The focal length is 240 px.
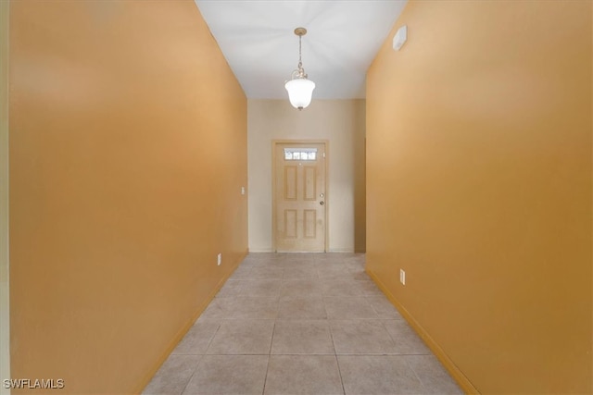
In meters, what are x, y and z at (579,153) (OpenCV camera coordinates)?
(0.94, -0.15, 0.80)

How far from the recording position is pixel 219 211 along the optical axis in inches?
108

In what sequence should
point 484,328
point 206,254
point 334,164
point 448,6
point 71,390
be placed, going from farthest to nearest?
point 334,164 > point 206,254 > point 448,6 > point 484,328 > point 71,390

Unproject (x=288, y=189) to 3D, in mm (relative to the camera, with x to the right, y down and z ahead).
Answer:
(-145, -154, 4426)

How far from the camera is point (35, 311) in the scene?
777 millimetres

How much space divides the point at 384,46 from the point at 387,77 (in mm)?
386

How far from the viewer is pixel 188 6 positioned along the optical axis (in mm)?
1926

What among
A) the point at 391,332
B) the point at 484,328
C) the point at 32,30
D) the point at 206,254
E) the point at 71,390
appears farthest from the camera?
the point at 206,254

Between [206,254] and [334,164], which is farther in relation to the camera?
[334,164]

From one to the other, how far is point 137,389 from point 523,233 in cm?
204

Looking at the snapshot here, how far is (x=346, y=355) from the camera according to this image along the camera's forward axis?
164cm

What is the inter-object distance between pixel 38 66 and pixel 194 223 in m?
1.42

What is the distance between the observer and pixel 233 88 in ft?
11.1

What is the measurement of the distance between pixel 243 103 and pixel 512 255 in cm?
398

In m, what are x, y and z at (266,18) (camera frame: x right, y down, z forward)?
(-0.28, -1.68, 2.25)

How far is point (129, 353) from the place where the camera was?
4.06 ft

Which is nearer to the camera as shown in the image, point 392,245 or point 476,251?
point 476,251

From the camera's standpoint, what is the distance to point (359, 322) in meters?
2.06

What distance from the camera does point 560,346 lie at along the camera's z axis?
861 millimetres

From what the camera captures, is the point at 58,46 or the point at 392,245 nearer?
the point at 58,46

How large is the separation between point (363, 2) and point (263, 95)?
2.41 metres

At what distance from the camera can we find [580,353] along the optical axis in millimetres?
800

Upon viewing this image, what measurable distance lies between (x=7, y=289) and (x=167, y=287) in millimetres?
970
